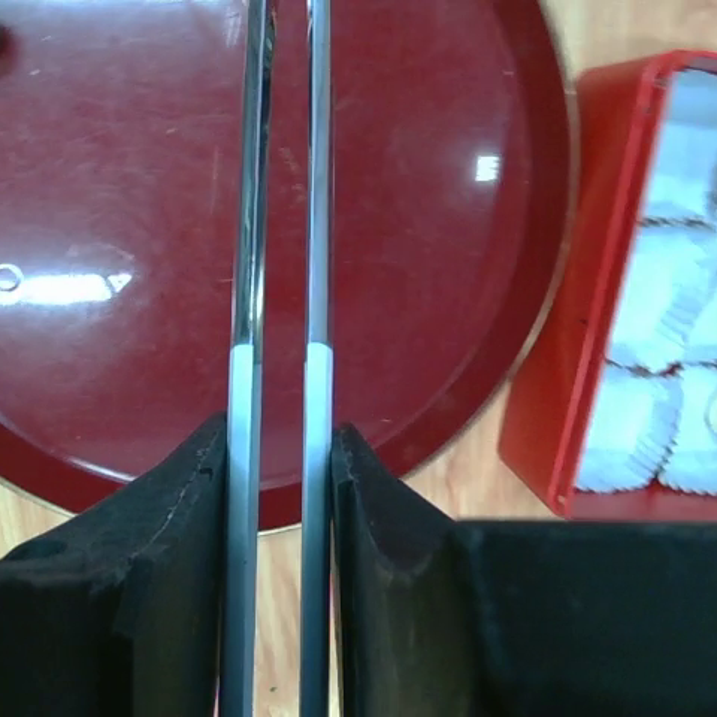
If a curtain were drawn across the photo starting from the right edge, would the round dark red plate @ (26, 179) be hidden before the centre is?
no
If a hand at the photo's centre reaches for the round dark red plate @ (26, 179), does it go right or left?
left
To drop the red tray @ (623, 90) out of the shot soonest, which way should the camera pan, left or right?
left
